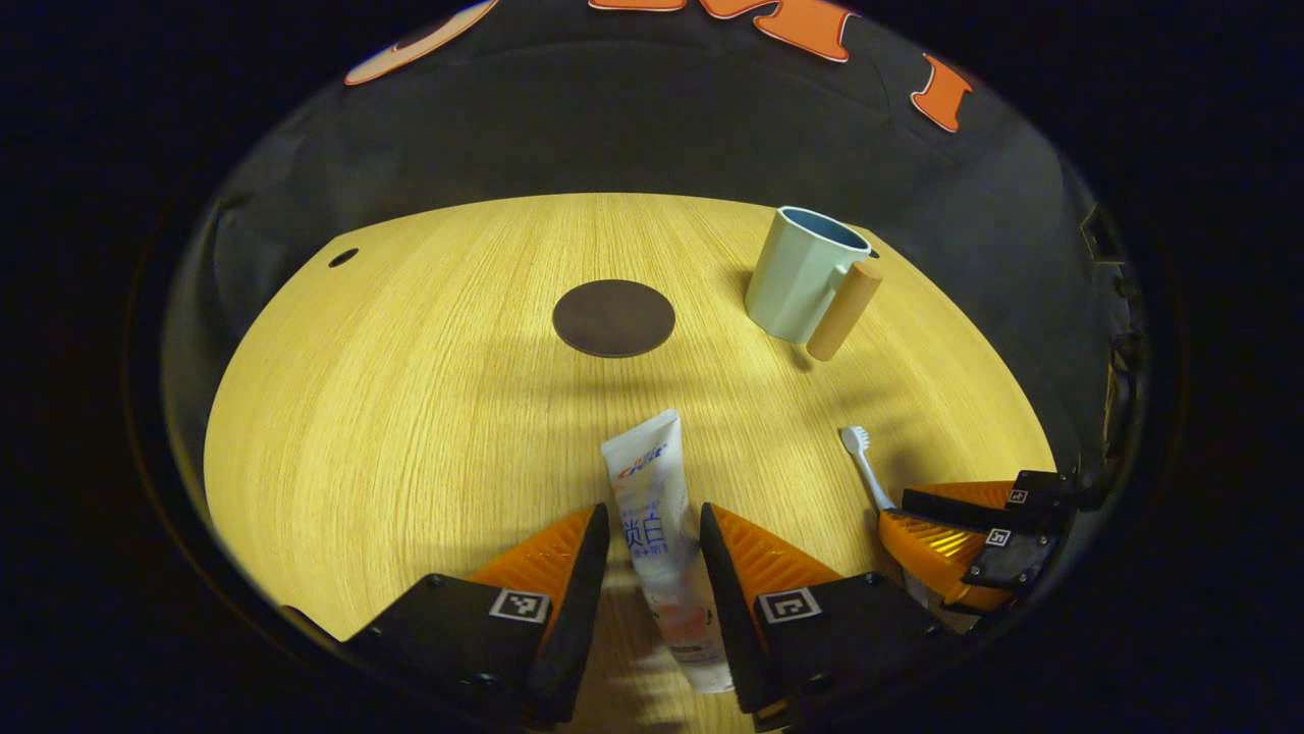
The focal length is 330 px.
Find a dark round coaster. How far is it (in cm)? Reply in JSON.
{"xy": [613, 317], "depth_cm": 25.0}
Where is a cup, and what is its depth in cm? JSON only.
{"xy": [812, 251], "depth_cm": 19.1}
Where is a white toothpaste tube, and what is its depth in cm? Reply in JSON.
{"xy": [658, 477], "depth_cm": 13.6}
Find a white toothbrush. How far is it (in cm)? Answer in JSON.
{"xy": [853, 434], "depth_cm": 19.1}
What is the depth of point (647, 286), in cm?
28.1
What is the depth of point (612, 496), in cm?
16.2
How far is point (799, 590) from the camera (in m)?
0.066
